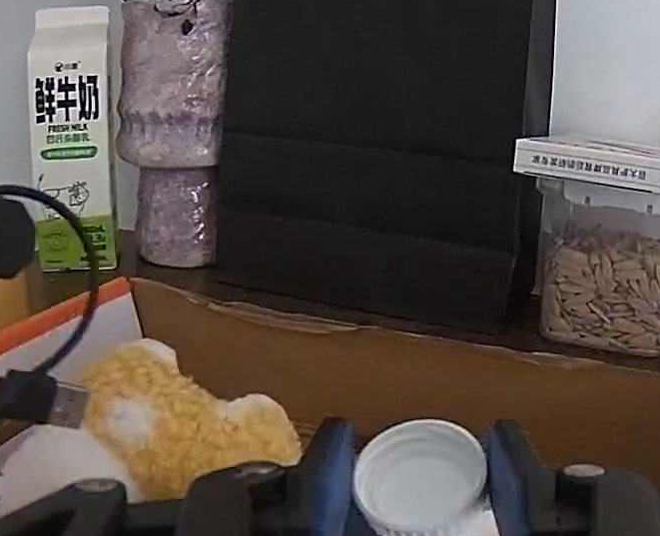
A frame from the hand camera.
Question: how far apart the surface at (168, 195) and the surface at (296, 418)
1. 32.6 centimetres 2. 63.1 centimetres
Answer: 1

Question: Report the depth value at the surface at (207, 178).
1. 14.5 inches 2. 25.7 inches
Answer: 2

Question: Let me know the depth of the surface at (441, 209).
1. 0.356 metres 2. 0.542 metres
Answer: 2

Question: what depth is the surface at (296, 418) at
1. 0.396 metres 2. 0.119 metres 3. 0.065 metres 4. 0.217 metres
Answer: 1

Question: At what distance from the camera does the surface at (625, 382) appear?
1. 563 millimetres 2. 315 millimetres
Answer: 2

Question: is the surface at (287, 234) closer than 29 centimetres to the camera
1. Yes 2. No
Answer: 2

